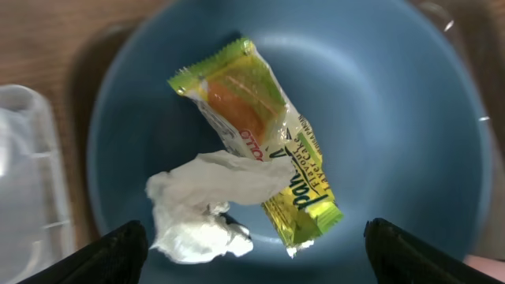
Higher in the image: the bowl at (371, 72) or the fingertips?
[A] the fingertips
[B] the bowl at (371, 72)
[B] the bowl at (371, 72)
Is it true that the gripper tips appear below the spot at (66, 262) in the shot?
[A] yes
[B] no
[B] no
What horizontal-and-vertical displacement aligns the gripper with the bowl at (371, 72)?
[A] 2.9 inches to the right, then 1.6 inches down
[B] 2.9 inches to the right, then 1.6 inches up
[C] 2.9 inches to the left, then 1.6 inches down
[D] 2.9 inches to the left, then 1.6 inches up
[B] 2.9 inches to the right, then 1.6 inches up
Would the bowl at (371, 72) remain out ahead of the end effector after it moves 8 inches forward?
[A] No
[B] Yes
[A] No
